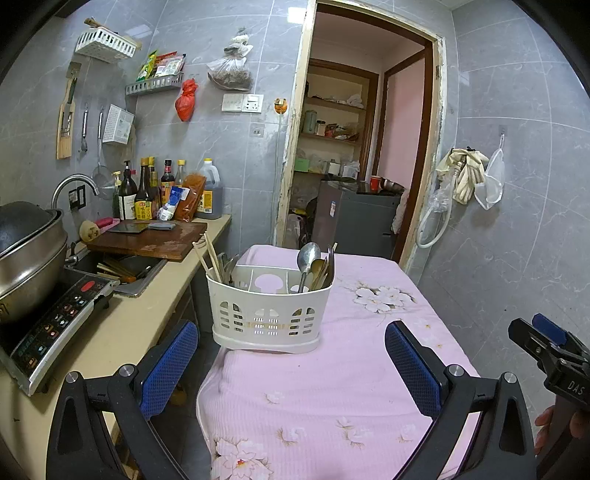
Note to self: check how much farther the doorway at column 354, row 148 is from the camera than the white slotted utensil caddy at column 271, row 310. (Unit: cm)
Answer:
175.9
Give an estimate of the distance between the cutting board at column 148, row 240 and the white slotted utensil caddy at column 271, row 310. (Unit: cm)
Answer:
50.0
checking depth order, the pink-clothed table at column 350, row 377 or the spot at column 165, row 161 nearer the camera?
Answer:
pink-clothed table at column 350, row 377
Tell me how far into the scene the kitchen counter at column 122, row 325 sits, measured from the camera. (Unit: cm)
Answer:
32.0
